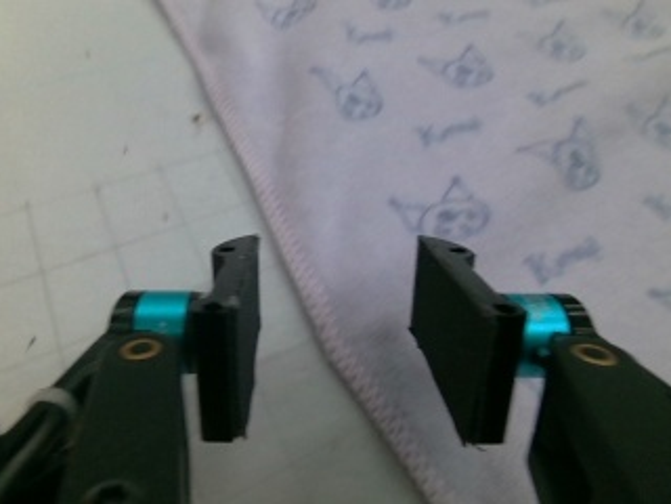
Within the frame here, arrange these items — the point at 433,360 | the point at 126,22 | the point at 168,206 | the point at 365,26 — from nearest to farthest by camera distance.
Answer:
the point at 433,360 < the point at 168,206 < the point at 126,22 < the point at 365,26

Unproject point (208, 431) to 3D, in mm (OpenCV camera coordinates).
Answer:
(-21, 29, 72)

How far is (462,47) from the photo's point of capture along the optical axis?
0.207m

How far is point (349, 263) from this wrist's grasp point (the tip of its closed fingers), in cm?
1.9

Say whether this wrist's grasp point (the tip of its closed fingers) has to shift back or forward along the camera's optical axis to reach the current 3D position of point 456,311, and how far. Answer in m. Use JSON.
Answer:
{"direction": "back", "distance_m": 0.031}

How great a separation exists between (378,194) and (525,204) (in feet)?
0.162

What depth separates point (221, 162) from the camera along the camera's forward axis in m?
0.147

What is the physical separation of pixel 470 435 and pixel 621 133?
0.161 metres

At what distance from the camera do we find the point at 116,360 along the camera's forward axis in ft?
0.207

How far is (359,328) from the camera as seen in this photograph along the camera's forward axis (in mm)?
121

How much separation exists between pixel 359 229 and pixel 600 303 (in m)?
0.073

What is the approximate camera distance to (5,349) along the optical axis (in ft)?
0.335

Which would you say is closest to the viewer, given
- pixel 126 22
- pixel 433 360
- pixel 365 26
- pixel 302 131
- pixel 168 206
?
pixel 433 360

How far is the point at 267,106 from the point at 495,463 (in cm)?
13.3

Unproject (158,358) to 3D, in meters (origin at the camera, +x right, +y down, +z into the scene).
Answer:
(-0.026, 0.015, 0.064)

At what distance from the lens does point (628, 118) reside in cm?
19.4

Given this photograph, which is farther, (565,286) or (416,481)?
(565,286)

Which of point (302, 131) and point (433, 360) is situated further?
point (302, 131)

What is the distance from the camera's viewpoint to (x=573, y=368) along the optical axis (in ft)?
0.225

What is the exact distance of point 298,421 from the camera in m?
0.105

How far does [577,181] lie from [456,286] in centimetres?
11.0

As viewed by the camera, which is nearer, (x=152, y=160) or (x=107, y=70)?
(x=152, y=160)

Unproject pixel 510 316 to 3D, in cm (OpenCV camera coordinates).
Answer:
(2.6, 1.0, 7.1)

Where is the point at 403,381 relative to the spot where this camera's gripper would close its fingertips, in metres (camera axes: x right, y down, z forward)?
(0.018, 0.025, 0.001)

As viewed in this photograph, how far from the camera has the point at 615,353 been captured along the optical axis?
7.2 cm

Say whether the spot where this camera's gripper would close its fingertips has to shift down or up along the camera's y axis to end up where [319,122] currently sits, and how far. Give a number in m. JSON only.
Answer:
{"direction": "up", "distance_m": 0.054}

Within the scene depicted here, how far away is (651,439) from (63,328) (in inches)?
4.58
